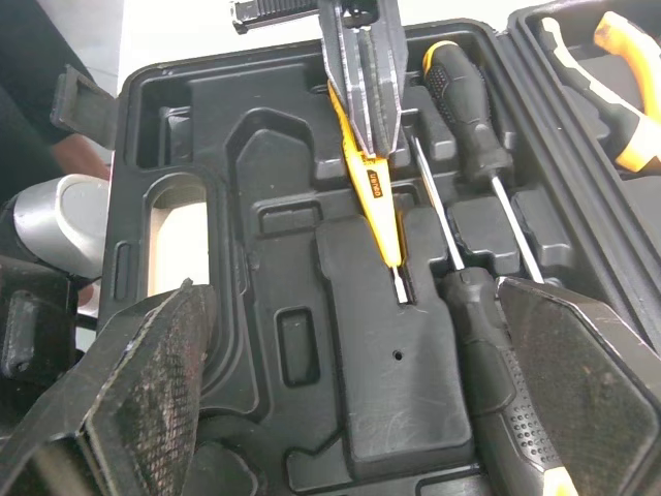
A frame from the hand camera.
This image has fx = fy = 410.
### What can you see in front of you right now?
I see an open black tool case with screwdrivers and yellow-and-black handled tools in it, with my gripper's dark fingers reaching over it.

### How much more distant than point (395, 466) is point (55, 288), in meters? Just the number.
0.162

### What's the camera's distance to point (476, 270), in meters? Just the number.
0.151

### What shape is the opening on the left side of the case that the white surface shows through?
A tall slot with a rounded top

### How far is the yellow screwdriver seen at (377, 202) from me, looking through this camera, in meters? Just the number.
0.167

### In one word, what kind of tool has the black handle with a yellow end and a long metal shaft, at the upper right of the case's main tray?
Screwdriver

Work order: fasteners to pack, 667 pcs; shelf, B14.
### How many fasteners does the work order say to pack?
The work order says to pack 667 pcs.

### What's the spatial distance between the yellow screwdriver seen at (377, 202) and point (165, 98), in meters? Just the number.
0.125

